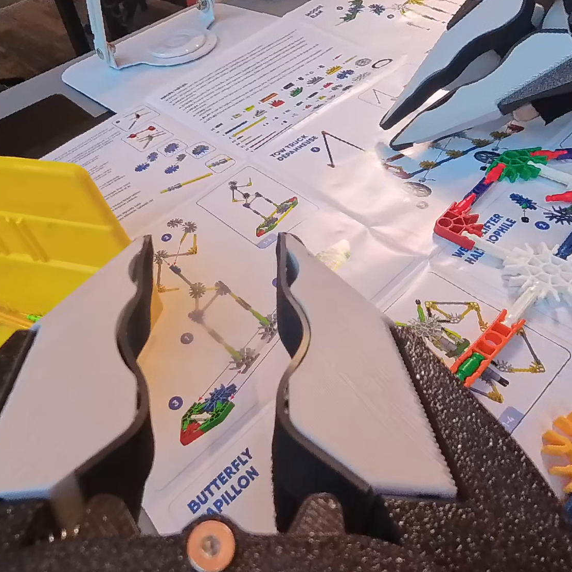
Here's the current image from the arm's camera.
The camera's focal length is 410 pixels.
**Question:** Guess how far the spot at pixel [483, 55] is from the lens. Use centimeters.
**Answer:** 28.6 centimeters

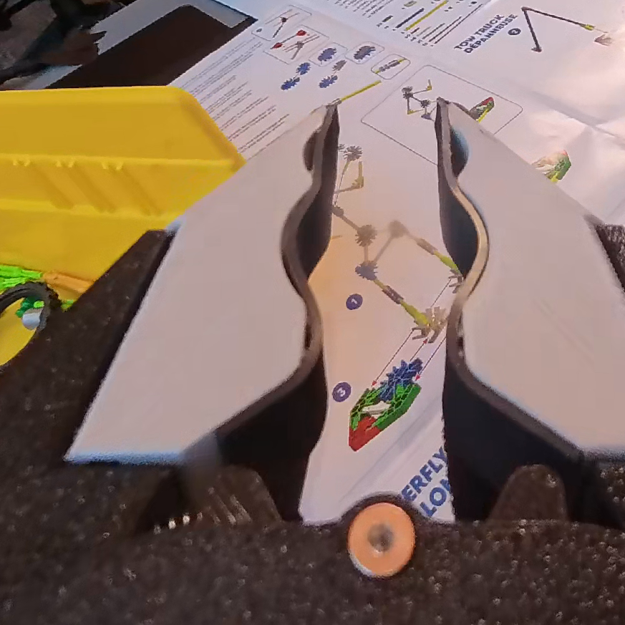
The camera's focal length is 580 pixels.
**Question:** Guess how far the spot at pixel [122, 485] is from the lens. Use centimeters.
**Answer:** 7.0 centimeters

